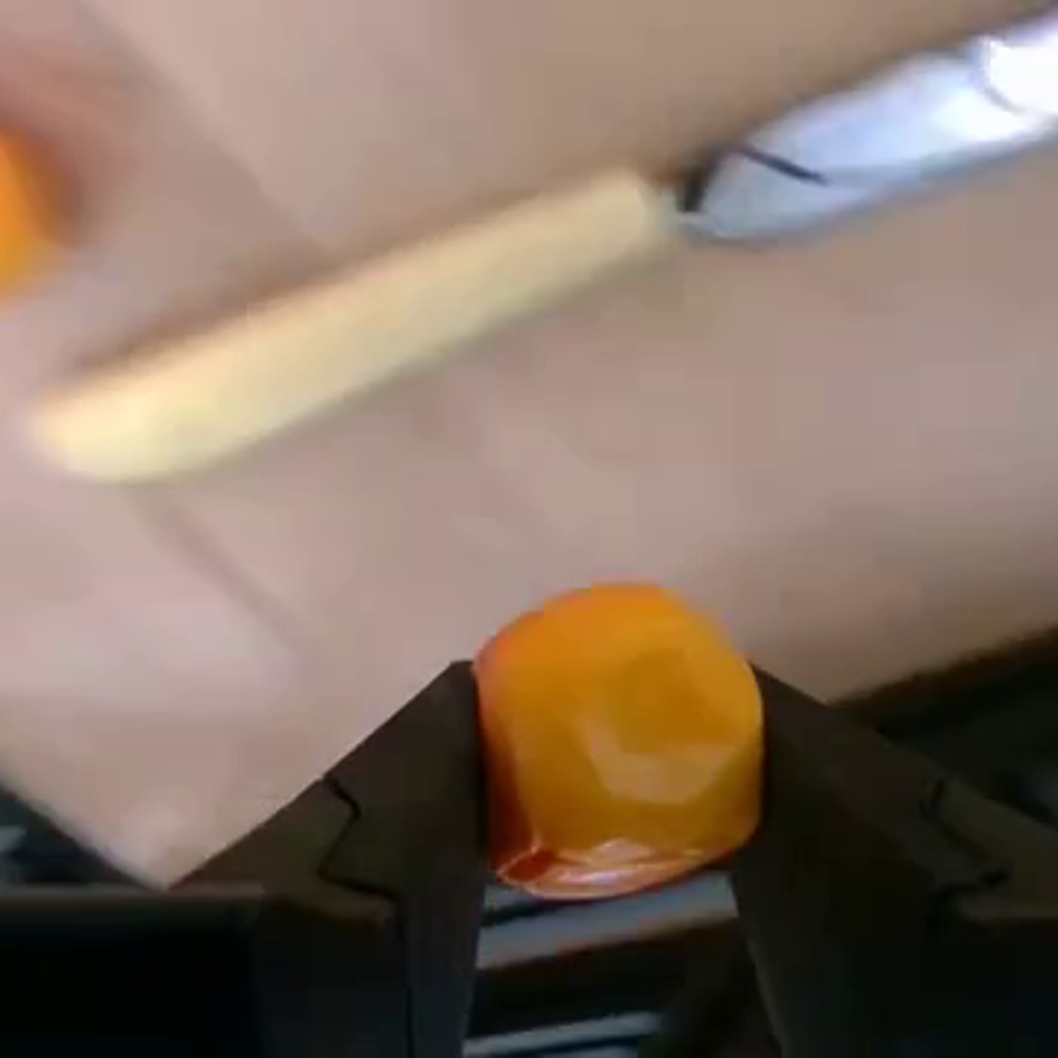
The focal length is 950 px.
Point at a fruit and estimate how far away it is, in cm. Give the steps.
Pixel: (618, 686)
Endpoints: (608, 585), (634, 890)
Apparent size = sqrt((634 - 608)^2 + (890 - 585)^2) = 306 px
Actual size: about 2.8 cm
Depth = focal length * actual size / apparent size = 950 * 2.8 / 306 = 8.7 cm
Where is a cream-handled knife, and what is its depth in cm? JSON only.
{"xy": [1041, 77], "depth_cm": 9.8}
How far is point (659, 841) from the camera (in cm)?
8.1
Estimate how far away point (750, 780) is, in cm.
8.5
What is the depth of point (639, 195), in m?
0.118
